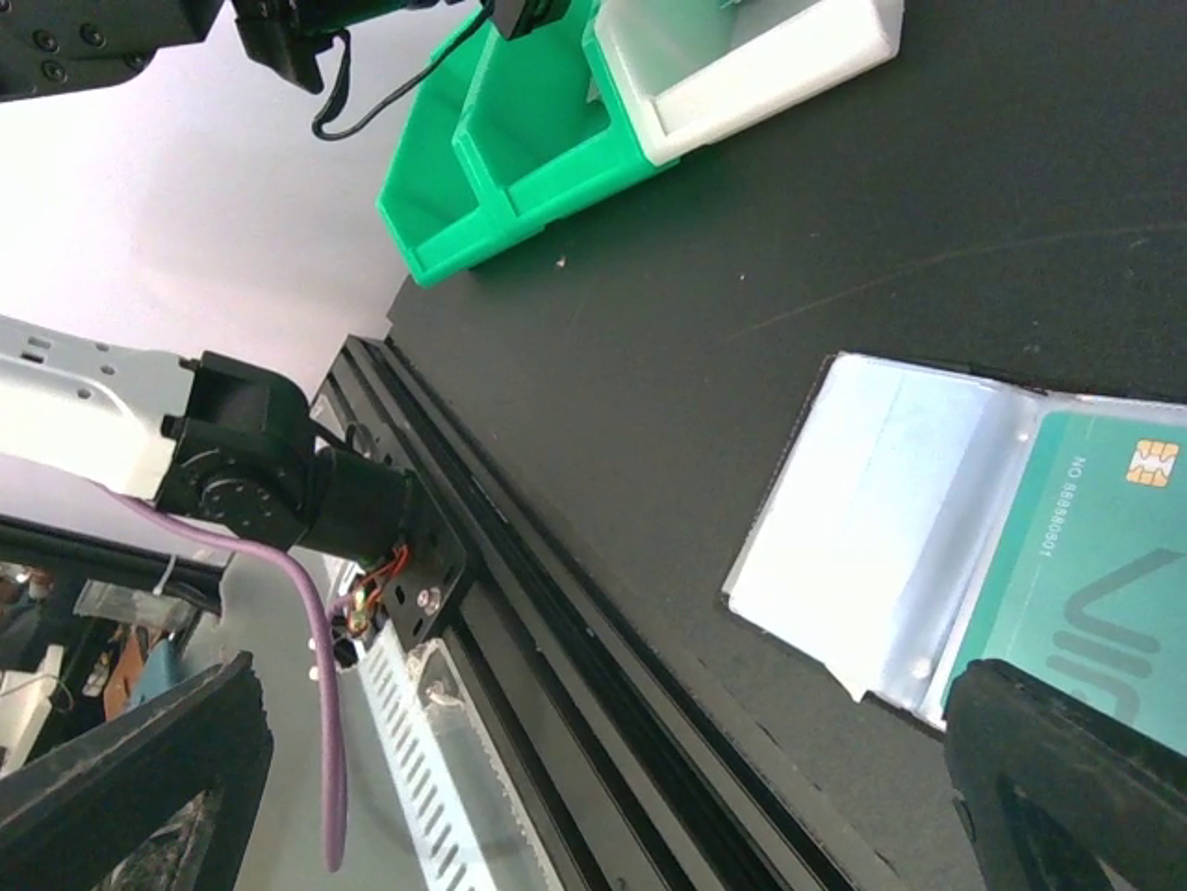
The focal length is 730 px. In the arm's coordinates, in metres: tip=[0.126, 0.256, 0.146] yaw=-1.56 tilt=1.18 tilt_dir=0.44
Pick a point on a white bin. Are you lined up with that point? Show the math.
White bin: pixel (739, 75)
Spot straight below the gripper: (1010, 789)
Gap right in the picture ~ -0.016 m
Gap up in the picture ~ 0.271 m
Picture right, in the arm's axes = (cos(yaw), sin(yaw)) = (cos(-1.56), sin(-1.56)) = (0.011, -1.000)
Picture up, in the arm's axes = (-sin(yaw), cos(yaw)) = (1.000, 0.011)
Move = gap right * picture right + gap up * picture up = -0.016 * (0.011, -1.000) + 0.271 * (1.000, 0.011) = (0.271, 0.019) m
Goal = tip + move = (0.126, 0.256) + (0.271, 0.019) = (0.397, 0.275) m
Length of the move = sqrt(0.271**2 + 0.019**2) = 0.272 m
Lined up (within 0.02 m)? 0.272 >= 0.02, so no
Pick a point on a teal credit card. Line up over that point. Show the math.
Teal credit card: pixel (1082, 604)
Spot straight below the gripper: (1010, 789)
Gap right in the picture ~ 0.030 m
Gap up in the picture ~ 0.037 m
Picture right, in the arm's axes = (cos(yaw), sin(yaw)) = (cos(-1.56), sin(-1.56)) = (0.011, -1.000)
Picture up, in the arm's axes = (-sin(yaw), cos(yaw)) = (1.000, 0.011)
Move = gap right * picture right + gap up * picture up = 0.030 * (0.011, -1.000) + 0.037 * (1.000, 0.011) = (0.037, -0.030) m
Goal = tip + move = (0.126, 0.256) + (0.037, -0.030) = (0.163, 0.226) m
Length of the move = sqrt(0.037**2 + (-0.030)**2) = 0.048 m
Lined up before moving (within 0.02 m)? 0.048 >= 0.02, so no
